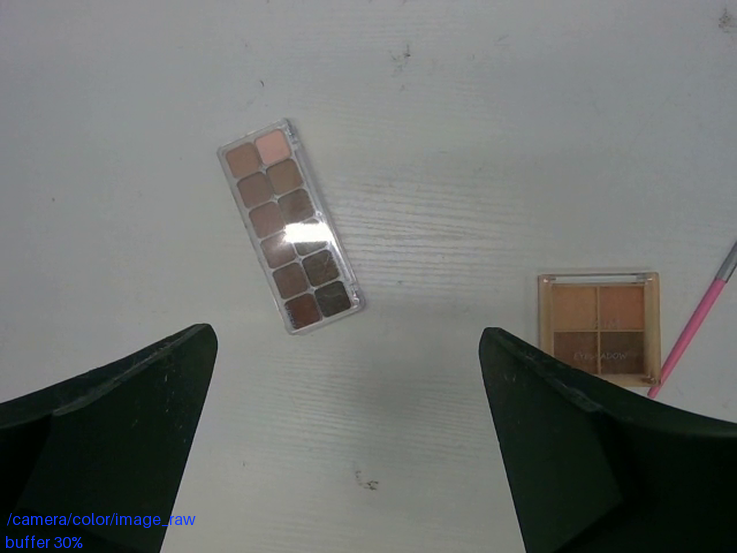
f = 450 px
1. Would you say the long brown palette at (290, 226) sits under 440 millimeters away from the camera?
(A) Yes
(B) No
A
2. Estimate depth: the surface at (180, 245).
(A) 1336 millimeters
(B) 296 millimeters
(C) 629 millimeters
B
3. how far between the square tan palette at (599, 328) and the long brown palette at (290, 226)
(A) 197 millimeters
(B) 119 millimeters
A
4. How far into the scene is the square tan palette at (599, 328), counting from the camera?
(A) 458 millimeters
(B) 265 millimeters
B
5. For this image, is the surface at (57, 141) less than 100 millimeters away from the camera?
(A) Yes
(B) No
B
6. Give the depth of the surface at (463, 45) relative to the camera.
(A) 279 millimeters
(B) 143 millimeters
A
